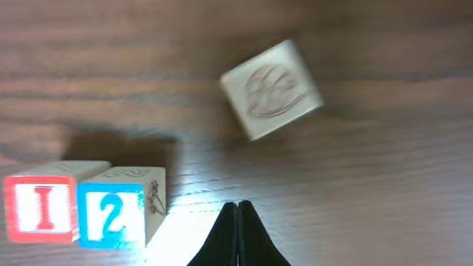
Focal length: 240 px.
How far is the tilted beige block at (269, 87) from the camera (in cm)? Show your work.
True span ≈ 3.0 cm
Opposite edges: (253, 57), (288, 122)
Apparent span = √((288 - 253)² + (122 - 57)²) = 74 px
Depth = focal length × true span / apparent span = 240 × 3.0 / 74 = 9.7 cm
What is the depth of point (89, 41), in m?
0.127
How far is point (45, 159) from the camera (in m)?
0.133
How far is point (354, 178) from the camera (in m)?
0.128
